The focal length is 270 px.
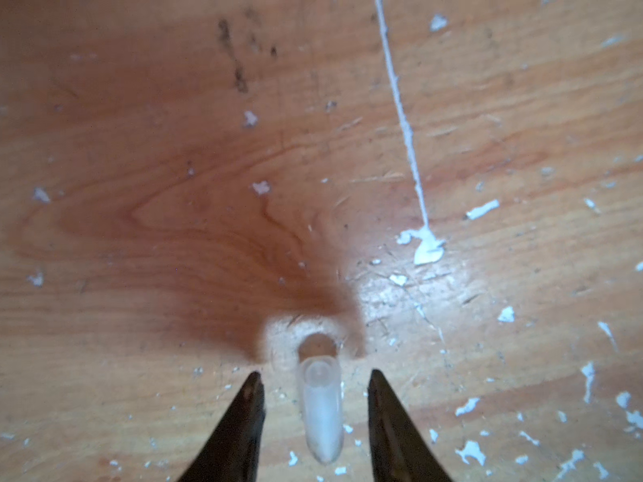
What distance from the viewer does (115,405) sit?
106 mm

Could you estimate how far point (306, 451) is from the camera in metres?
0.125

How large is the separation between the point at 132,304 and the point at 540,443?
0.619 ft

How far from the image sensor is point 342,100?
7.5 cm

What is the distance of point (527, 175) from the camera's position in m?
0.088

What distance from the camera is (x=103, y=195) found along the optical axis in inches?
3.05

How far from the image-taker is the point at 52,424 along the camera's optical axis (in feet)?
0.350

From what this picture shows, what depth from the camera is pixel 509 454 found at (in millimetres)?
138

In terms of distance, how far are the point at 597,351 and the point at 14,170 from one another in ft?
0.707

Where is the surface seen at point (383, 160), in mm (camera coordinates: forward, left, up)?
(82, -19, 23)

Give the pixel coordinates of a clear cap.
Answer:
(321, 413)

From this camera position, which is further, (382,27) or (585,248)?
(585,248)

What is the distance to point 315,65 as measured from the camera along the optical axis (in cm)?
7.1

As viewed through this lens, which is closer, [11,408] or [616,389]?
[11,408]

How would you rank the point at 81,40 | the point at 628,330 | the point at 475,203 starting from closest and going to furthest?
the point at 81,40 → the point at 475,203 → the point at 628,330

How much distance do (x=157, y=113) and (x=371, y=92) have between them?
0.059 meters

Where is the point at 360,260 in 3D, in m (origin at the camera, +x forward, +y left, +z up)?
(0.093, -0.013, -0.006)

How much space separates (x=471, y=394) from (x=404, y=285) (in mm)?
62
